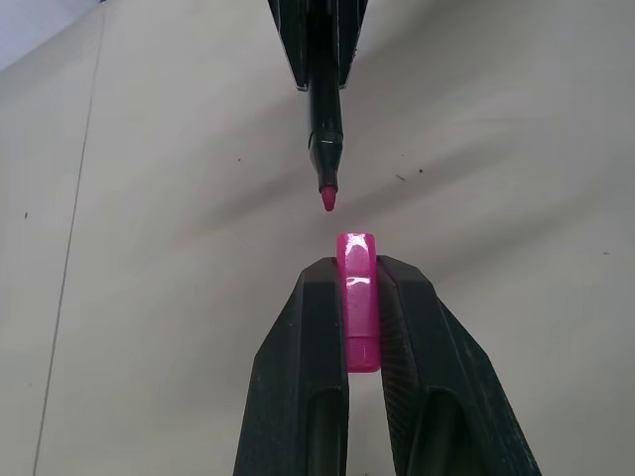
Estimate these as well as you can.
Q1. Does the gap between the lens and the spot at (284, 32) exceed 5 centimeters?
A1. yep

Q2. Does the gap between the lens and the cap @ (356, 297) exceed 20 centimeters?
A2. nope

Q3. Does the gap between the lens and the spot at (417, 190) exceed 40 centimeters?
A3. nope

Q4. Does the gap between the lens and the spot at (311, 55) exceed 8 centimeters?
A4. yep

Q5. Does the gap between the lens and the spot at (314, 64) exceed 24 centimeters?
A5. nope

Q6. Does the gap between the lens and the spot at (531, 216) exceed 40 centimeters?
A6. nope

